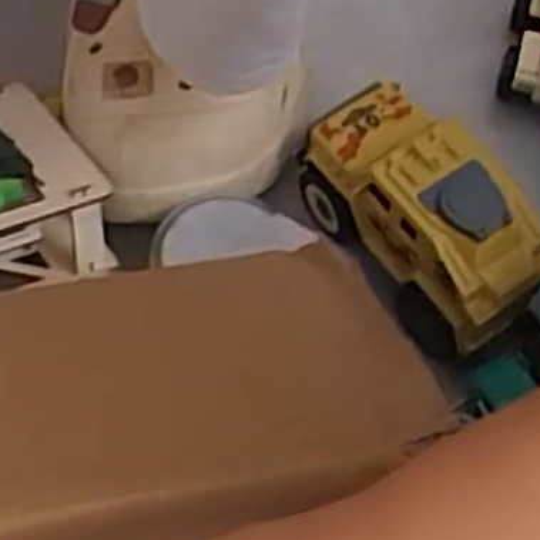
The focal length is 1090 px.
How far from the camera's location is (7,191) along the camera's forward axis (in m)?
0.414

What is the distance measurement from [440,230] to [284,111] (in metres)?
0.099

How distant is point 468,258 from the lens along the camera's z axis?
40.7 centimetres

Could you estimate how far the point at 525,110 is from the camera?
0.500 m

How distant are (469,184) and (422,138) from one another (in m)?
0.028

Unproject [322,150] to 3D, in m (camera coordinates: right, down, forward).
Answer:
(0.022, -0.049, 0.448)

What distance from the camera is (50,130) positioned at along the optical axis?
1.509ft

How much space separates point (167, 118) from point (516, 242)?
0.476ft

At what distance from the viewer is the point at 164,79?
1.454 ft

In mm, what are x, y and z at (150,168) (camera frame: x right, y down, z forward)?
(-47, -40, 431)

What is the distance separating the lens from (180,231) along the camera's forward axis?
0.432 m

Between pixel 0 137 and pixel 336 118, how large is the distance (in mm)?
135

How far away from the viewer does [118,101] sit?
44.2 centimetres

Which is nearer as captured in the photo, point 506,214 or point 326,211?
point 506,214

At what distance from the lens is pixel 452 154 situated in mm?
421

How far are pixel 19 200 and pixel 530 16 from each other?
0.250 m

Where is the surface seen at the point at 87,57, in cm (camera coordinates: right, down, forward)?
(-7.5, -8.8, 45.3)

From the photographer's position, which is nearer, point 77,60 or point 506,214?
point 506,214

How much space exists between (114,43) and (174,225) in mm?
82

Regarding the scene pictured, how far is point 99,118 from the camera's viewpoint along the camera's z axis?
439 mm

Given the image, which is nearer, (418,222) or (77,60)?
(418,222)
